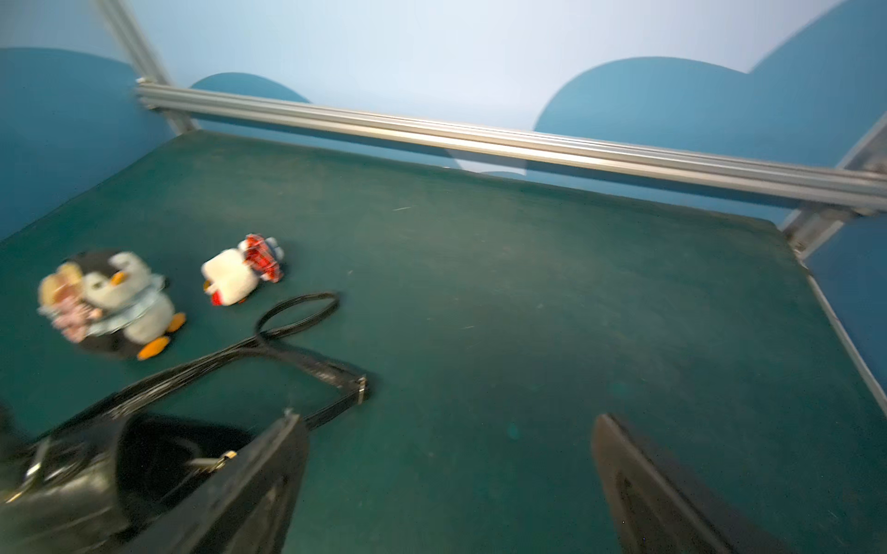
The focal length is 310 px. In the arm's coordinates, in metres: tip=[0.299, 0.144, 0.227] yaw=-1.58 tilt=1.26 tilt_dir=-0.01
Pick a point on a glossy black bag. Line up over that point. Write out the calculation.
Glossy black bag: at (72, 478)
Where the gripper would land: (449, 542)
Error right in the image ≈ -0.200 m
Error up in the image ≈ 0.011 m
Image right, in the arm's axes = (cos(yaw), sin(yaw)) = (cos(-1.58), sin(-1.58)) = (-0.009, -1.000)
Image up, in the arm's axes = (-sin(yaw), cos(yaw)) = (1.000, -0.009)
Move = error right × image right + error up × image up = -0.200 × (-0.009, -1.000) + 0.011 × (1.000, -0.009) = (0.013, 0.200) m
Goal = tip + move = (0.299, 0.144) + (0.013, 0.200) = (0.312, 0.344) m
Length of the move = √(0.013² + 0.200²) = 0.200 m
Already lined up (within 0.02 m)? 0.200 ≥ 0.02, so no
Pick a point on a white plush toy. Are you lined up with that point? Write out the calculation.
White plush toy: at (241, 273)
Where the gripper would land: (449, 542)
Error right in the image ≈ -0.259 m
Error up in the image ≈ 0.240 m
Image right, in the arm's axes = (cos(yaw), sin(yaw)) = (cos(-1.58), sin(-1.58)) = (-0.009, -1.000)
Image up, in the arm's axes = (-sin(yaw), cos(yaw)) = (1.000, -0.009)
Move = error right × image right + error up × image up = -0.259 × (-0.009, -1.000) + 0.240 × (1.000, -0.009) = (0.242, 0.257) m
Goal = tip + move = (0.299, 0.144) + (0.242, 0.257) = (0.541, 0.401) m
Length of the move = √(0.242² + 0.257²) = 0.353 m
Lined up (within 0.02 m)? 0.353 ≥ 0.02, so no
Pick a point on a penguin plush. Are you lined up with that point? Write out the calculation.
Penguin plush: at (114, 303)
Where the gripper would land: (449, 542)
Error right in the image ≈ -0.339 m
Error up in the image ≈ 0.166 m
Image right, in the arm's axes = (cos(yaw), sin(yaw)) = (cos(-1.58), sin(-1.58)) = (-0.009, -1.000)
Image up, in the arm's axes = (-sin(yaw), cos(yaw)) = (1.000, -0.009)
Move = error right × image right + error up × image up = -0.339 × (-0.009, -1.000) + 0.166 × (1.000, -0.009) = (0.169, 0.338) m
Goal = tip + move = (0.299, 0.144) + (0.169, 0.338) = (0.468, 0.482) m
Length of the move = √(0.169² + 0.338²) = 0.378 m
Lined up (within 0.02 m)? 0.378 ≥ 0.02, so no
